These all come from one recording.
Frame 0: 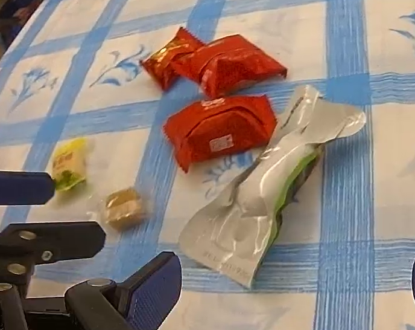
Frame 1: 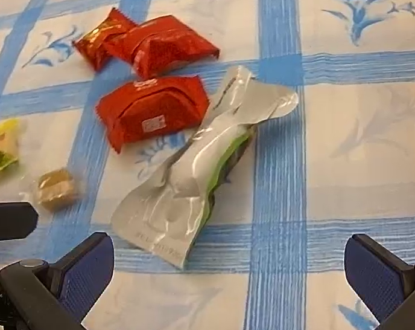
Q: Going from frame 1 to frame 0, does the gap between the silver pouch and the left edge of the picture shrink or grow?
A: grow
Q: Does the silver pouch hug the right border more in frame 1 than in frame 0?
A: no
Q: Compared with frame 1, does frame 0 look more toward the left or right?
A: left
